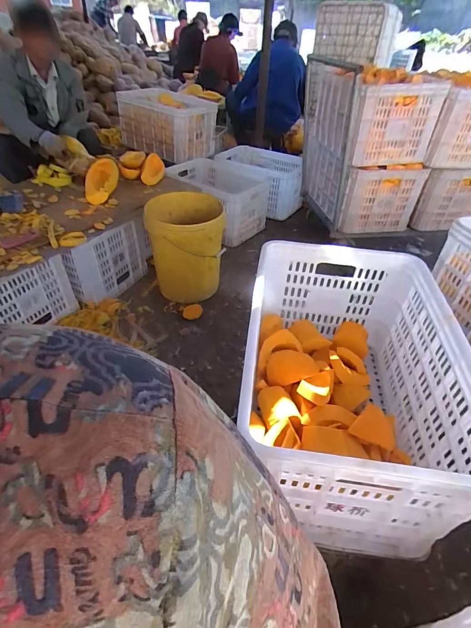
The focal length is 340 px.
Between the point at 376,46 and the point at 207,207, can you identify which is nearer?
the point at 207,207

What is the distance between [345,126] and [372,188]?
0.277 meters

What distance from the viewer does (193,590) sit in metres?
0.126

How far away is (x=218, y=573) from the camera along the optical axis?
14.0cm

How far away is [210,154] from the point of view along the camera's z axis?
2.075 meters

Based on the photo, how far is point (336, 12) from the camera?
1.544 meters

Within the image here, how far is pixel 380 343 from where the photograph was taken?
973 mm

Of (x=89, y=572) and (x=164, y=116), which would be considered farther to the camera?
(x=164, y=116)

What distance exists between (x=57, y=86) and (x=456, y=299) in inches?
76.35

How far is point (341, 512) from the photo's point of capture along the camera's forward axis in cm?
52.7

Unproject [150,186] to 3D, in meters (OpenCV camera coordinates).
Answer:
(-0.396, -0.593, 1.601)

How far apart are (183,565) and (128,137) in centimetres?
225.1

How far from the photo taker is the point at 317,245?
2.577 ft

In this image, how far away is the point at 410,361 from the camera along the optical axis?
0.746 meters

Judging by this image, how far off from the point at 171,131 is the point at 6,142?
1031 millimetres

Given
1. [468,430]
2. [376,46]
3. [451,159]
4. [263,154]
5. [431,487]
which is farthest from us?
[263,154]

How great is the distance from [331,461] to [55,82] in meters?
2.035

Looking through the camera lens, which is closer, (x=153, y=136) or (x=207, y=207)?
(x=207, y=207)

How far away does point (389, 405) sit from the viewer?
783 millimetres

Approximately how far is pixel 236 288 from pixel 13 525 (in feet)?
4.815

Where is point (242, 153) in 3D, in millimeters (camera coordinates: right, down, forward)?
(46, -1044, 2244)

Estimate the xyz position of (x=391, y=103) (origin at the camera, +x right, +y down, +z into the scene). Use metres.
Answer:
(0.570, -0.771, 1.261)

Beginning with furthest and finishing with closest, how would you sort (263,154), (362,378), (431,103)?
(263,154)
(431,103)
(362,378)
